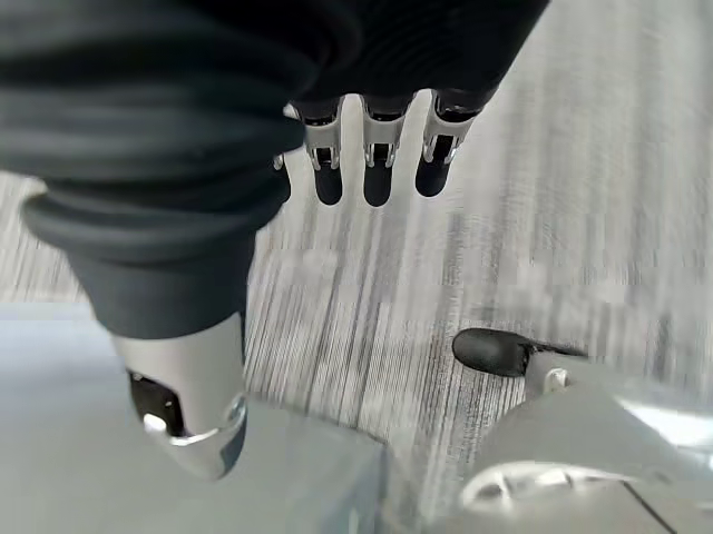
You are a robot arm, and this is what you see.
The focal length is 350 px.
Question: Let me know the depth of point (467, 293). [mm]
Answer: 591 mm

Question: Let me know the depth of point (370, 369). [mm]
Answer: 632 mm

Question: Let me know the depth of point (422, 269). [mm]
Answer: 619 mm

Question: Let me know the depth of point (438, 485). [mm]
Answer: 574 mm

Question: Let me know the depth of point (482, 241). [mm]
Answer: 593 mm

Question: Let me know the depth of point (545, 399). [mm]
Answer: 223 mm

